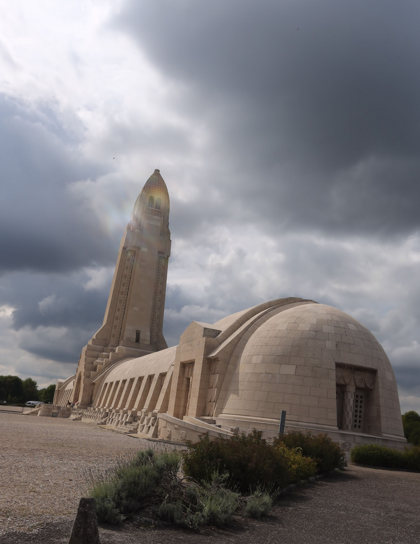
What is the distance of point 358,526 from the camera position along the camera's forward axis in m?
7.45

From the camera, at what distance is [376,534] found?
7050 millimetres

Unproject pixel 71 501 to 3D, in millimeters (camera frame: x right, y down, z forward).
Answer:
(-1934, 3193, 6909)

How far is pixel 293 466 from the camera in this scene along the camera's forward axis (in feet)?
35.1

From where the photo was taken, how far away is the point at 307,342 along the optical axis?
19329mm

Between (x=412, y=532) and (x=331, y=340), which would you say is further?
(x=331, y=340)

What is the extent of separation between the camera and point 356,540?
665 centimetres

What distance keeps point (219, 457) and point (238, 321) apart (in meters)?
13.9

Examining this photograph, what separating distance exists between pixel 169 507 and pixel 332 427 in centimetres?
1272

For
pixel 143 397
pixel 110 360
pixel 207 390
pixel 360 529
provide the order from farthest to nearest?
pixel 110 360, pixel 143 397, pixel 207 390, pixel 360 529

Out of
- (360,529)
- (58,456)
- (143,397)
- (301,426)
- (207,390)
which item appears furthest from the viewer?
(143,397)

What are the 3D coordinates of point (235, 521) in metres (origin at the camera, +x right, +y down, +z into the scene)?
(0.36, 3.56, 7.21)

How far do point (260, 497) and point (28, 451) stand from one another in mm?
6367

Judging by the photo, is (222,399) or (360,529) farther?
(222,399)

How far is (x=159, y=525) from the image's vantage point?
6546mm

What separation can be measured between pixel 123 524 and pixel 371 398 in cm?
1570

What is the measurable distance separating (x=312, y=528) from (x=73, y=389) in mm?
53248

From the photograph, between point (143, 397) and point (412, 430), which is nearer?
point (143, 397)

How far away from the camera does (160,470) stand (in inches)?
297

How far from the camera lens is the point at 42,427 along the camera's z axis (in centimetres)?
2146

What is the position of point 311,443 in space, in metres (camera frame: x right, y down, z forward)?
(2.65, 4.50, 13.17)

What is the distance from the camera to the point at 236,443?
9.94m

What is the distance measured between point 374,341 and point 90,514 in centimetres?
1798
